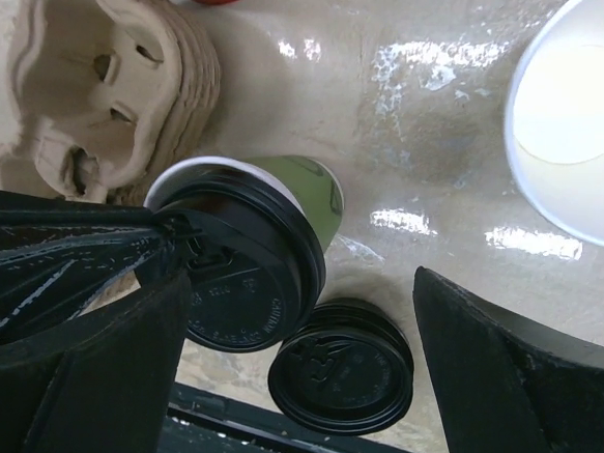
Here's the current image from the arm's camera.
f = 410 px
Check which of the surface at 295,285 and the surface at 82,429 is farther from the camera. surface at 295,285
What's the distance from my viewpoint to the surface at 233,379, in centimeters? 35.6
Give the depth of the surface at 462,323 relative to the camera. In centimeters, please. 10.2
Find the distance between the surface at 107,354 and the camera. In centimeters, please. 8.7
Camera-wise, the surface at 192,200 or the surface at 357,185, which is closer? surface at 192,200
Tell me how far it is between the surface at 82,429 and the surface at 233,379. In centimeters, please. 29.5
